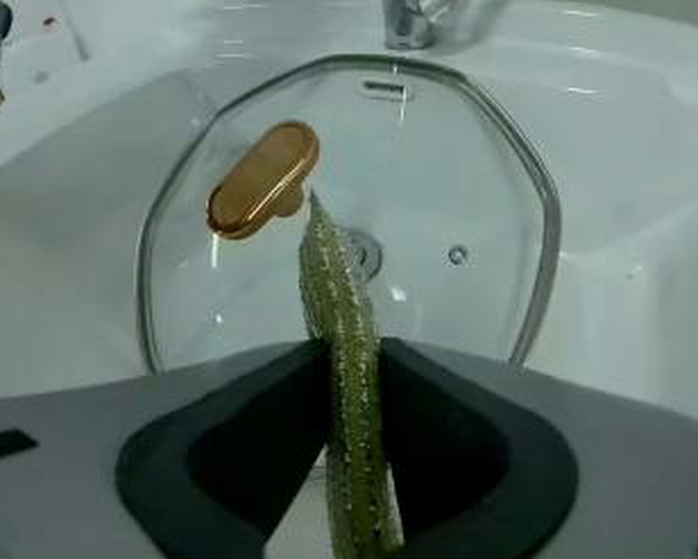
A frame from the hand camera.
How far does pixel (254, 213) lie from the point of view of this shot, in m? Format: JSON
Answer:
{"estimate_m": 0.17}
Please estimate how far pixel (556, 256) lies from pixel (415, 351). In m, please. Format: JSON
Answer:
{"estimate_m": 0.12}
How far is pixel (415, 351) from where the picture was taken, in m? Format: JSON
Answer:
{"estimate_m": 0.10}
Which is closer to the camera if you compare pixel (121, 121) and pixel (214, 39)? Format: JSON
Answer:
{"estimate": "pixel (121, 121)"}
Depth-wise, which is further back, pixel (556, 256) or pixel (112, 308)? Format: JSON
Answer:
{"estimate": "pixel (112, 308)"}
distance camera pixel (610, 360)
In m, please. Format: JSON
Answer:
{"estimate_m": 0.21}
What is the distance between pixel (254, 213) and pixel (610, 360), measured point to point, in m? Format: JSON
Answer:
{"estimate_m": 0.25}
